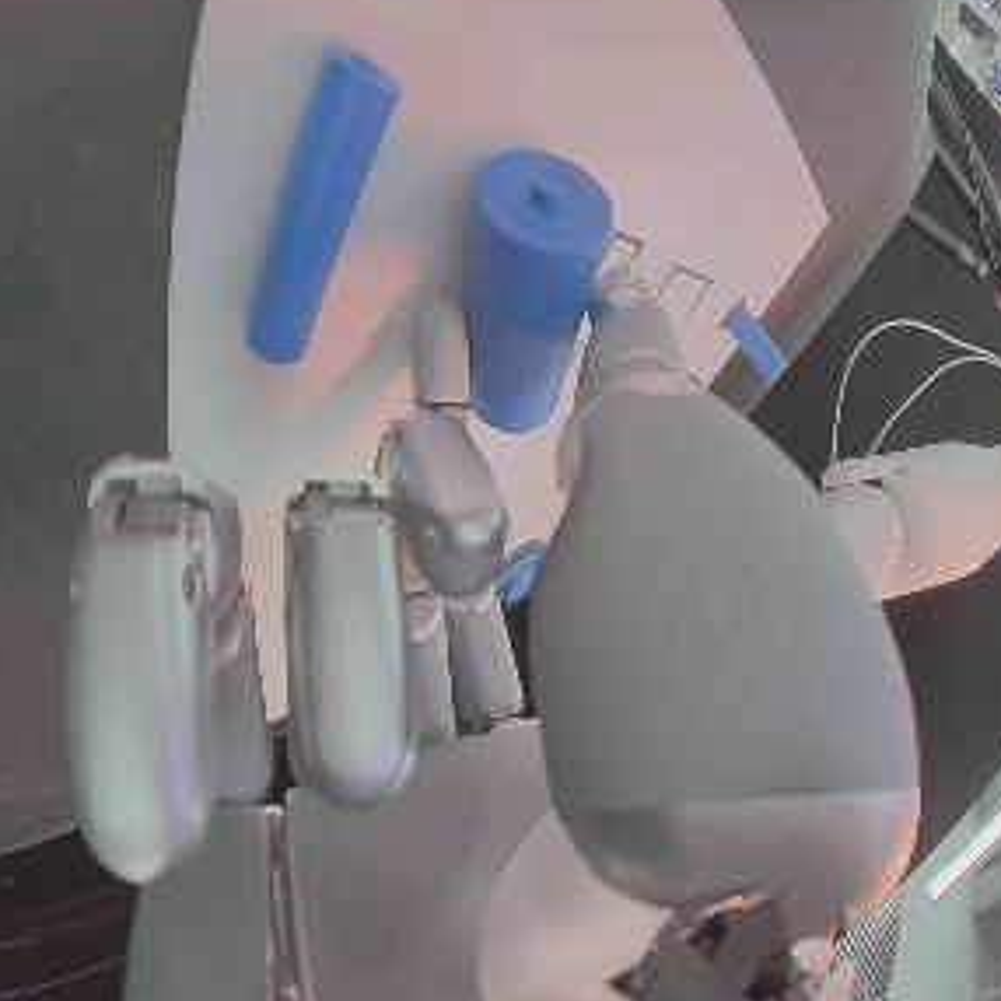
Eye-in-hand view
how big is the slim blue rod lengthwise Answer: I'd guess 5.6 centimeters.
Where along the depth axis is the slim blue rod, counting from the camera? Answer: About 8.1 centimeters from the camera.
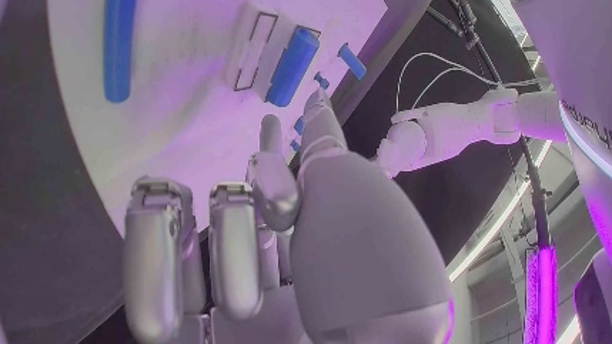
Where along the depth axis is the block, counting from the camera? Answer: About 15.5 centimeters from the camera.
